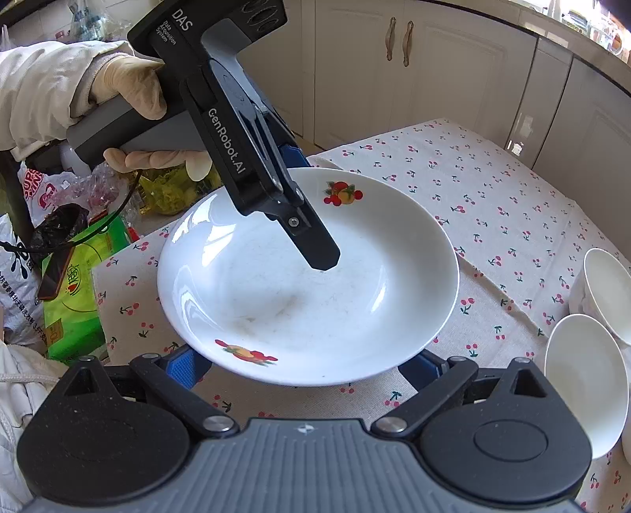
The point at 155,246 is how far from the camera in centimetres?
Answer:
26 centimeters
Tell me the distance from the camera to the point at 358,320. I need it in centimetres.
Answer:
15 centimeters
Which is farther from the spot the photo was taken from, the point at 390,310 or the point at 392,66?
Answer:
The point at 392,66
